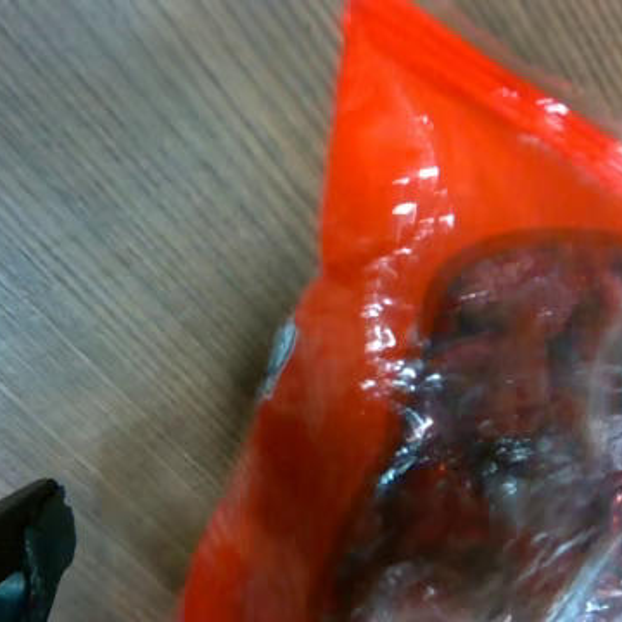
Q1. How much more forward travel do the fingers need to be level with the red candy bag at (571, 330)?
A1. 2 centimeters.

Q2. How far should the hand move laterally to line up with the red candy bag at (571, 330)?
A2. Right 4 centimeters.

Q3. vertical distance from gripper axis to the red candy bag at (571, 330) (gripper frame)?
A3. Up 2 centimeters.

